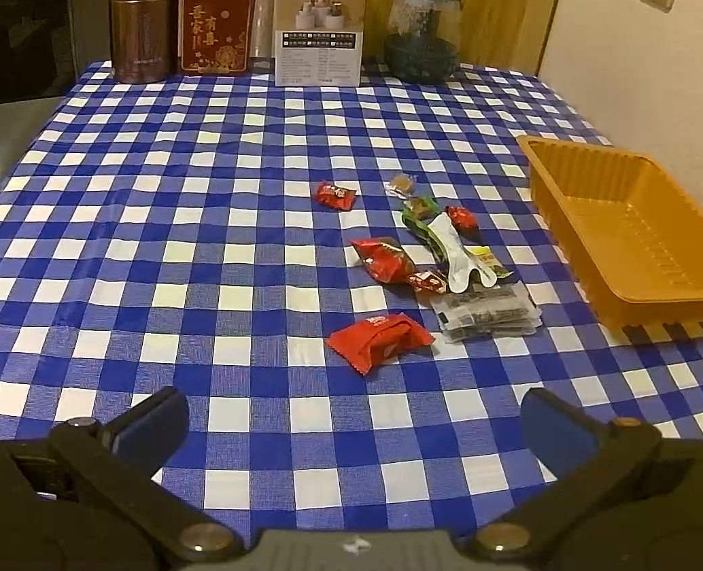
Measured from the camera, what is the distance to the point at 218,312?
0.398 metres

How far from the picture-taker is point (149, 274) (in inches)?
16.47

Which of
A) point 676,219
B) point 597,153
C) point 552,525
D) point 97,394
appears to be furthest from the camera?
point 597,153

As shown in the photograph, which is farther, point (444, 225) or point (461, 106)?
point (461, 106)

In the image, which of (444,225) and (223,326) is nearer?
(223,326)

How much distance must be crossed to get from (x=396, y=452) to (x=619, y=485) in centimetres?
26.4

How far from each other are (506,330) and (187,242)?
298 millimetres

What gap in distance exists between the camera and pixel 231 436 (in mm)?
318

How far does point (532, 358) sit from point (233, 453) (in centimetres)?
24.4

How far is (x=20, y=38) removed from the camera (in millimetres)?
765

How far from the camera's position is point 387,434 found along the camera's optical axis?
33.2cm

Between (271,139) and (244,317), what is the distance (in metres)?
0.306

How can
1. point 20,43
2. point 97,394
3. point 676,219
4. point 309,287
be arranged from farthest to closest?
point 20,43 > point 676,219 > point 309,287 > point 97,394

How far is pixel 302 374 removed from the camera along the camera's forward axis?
1.192 feet

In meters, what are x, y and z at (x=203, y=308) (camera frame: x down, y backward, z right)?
(0.019, -0.399, -0.120)

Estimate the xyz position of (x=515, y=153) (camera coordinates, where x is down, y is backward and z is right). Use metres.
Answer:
(-0.182, -0.663, 0.228)

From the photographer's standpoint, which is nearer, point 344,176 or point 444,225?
point 444,225

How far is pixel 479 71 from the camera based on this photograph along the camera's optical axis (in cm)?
89.3

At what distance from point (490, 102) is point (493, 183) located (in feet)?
0.893

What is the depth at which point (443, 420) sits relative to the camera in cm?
34.5

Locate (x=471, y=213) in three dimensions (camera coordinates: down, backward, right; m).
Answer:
(-0.072, -0.497, 0.120)

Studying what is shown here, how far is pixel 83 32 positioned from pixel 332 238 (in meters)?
0.781

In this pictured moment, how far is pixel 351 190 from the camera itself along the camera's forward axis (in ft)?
1.746
